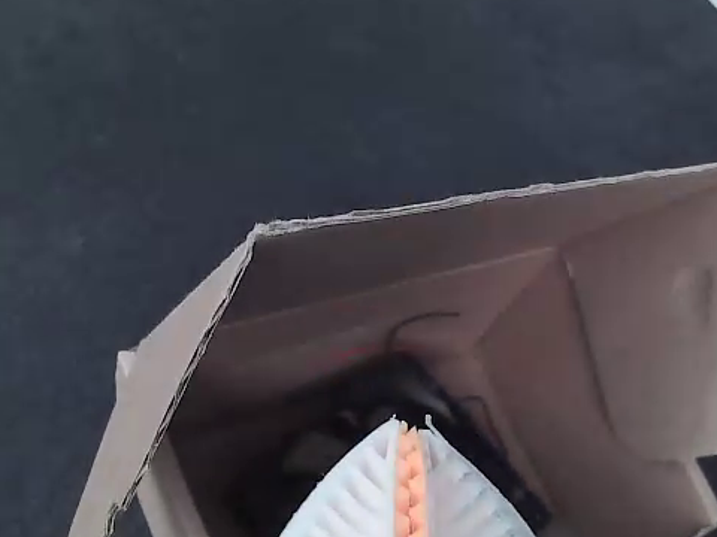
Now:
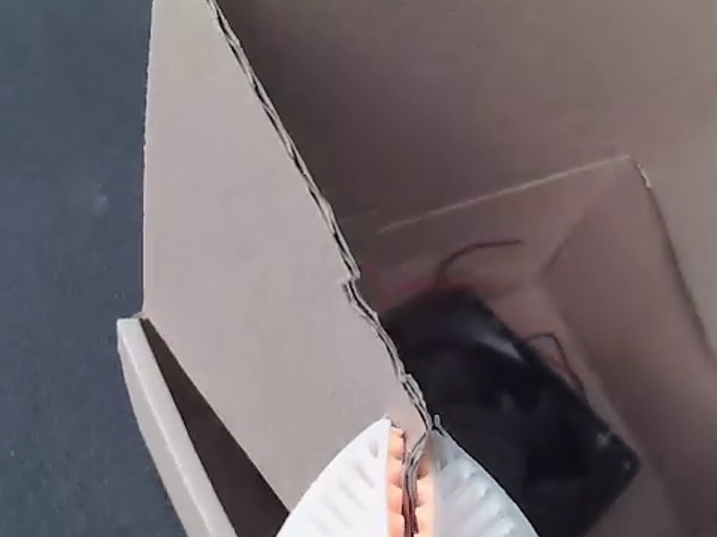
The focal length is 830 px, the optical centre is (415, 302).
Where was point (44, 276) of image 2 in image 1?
[20, 294]
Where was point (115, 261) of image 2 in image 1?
[87, 286]
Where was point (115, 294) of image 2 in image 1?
[86, 318]
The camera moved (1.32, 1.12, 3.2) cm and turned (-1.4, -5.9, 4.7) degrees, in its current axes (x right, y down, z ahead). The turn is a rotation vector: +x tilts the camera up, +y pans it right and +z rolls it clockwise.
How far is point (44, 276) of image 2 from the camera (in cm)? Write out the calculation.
Same point in image 1: (20, 294)
Lens distortion: too large to triangulate
Depth by eye ≈ 30.1 cm
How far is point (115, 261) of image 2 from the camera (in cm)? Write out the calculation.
Same point in image 1: (87, 286)
Lens distortion: too large to triangulate
Depth by eye ≈ 31.2 cm
